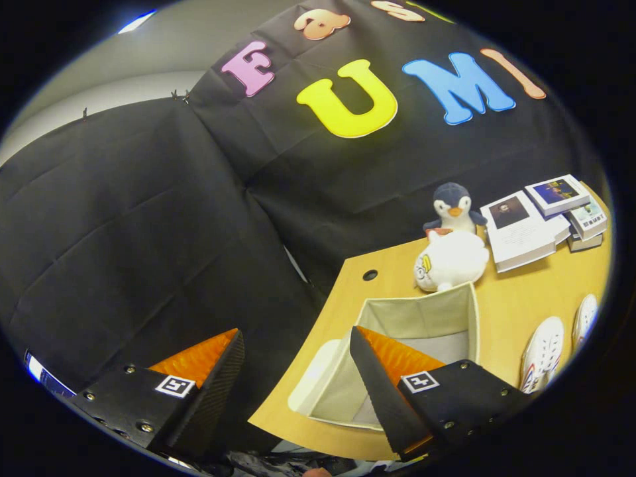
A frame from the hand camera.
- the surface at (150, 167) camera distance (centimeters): 66.4
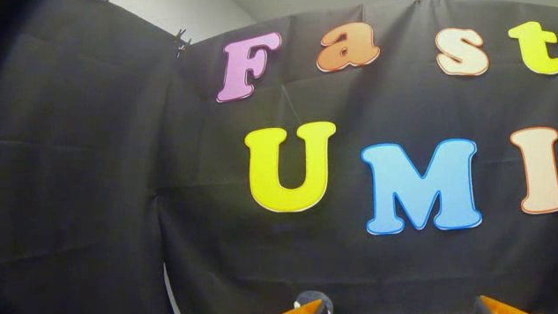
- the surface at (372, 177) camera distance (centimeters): 83.3
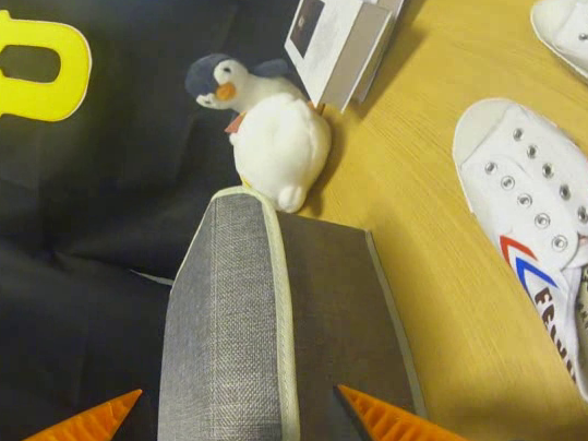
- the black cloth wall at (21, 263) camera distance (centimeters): 87.8
